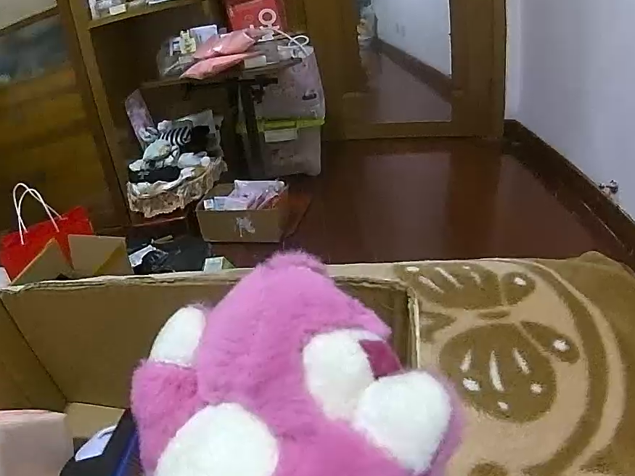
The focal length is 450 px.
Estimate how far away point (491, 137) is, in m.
1.718
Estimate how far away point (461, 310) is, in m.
0.315
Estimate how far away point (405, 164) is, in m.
1.606
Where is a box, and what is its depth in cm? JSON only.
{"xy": [216, 223], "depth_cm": 122.2}
